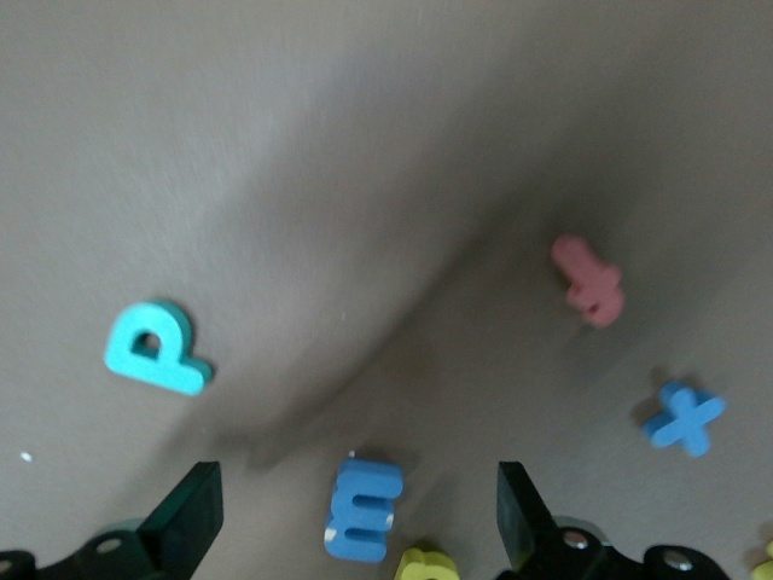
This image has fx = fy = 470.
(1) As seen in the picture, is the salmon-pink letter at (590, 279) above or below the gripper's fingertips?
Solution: In the picture, the salmon-pink letter at (590, 279) is above the gripper's fingertips.
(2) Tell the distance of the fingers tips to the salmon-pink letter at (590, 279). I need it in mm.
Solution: The fingertips are 103 millimeters from the salmon-pink letter at (590, 279).
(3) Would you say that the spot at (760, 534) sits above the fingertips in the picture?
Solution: No.
